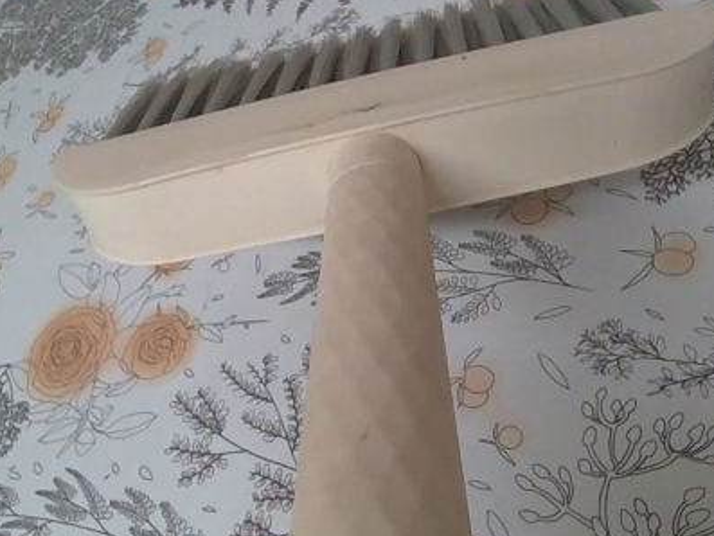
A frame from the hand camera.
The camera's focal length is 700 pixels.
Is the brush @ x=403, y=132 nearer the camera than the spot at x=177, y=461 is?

Yes.

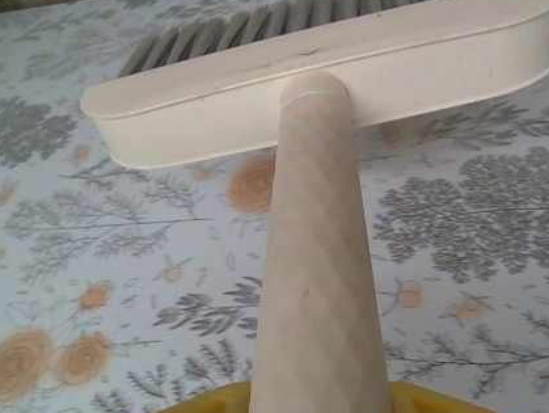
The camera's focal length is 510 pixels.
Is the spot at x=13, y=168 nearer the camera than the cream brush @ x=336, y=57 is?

No.

